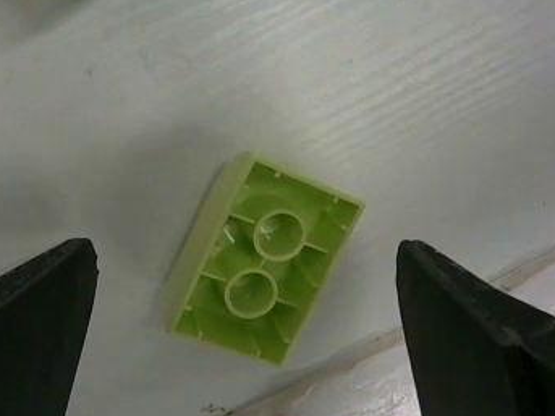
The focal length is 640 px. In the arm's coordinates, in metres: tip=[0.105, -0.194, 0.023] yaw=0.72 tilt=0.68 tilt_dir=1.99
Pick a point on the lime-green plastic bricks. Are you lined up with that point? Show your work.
Lime-green plastic bricks: pixel (262, 259)
Going straight down, the gripper lands at: (250, 246)
Gap right in the image ≈ 0.004 m
Gap up in the image ≈ -0.005 m
Image right, in the arm's axes = (cos(yaw), sin(yaw)) = (cos(0.72), sin(0.72)) = (0.752, 0.659)
Image up, in the arm's axes = (-sin(yaw), cos(yaw)) = (-0.659, 0.752)
Move = gap right · image right + gap up · image up = 0.004 · (0.752, 0.659) + (-0.005) · (-0.659, 0.752) = (0.006, -0.001) m
Target = tip + move = (0.105, -0.194) + (0.006, -0.001) = (0.111, -0.195) m
Length of the move = √(0.006² + (-0.001)²) = 0.006 m
Lined up (within 0.02 m)? 0.006 < 0.02, so yes
